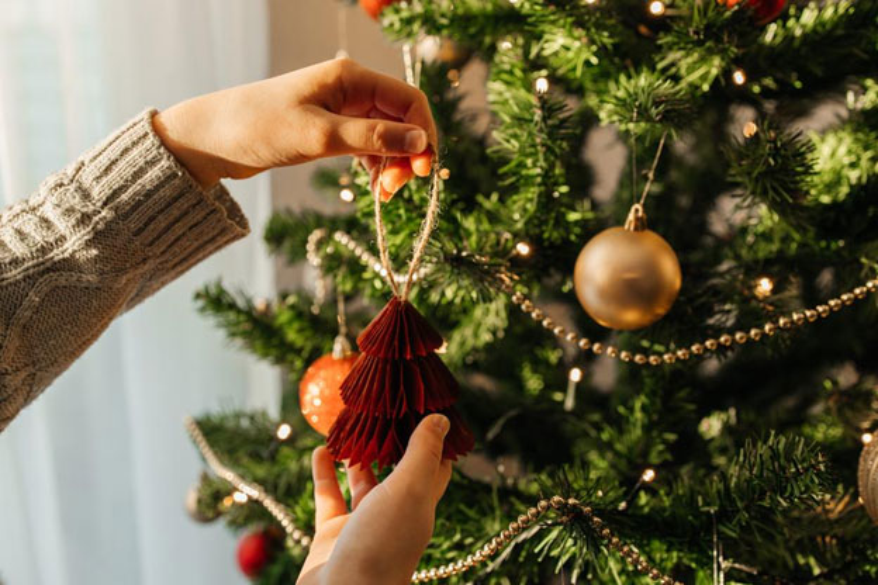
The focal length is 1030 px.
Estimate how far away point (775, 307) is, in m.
0.630
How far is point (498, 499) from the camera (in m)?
0.655
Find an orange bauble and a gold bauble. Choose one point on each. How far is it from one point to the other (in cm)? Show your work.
Orange bauble: at (324, 390), depth ≈ 61.9 cm
Gold bauble: at (626, 276), depth ≈ 57.8 cm
Offset across the image ≈ 18.8 cm
Depth offset = 61.9 - 57.8 = 4.1 cm
Straight-line distance = √(offset across the image² + depth offset²) = √(18.8² + 4.1²) = 19.2 cm
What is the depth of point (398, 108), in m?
0.562
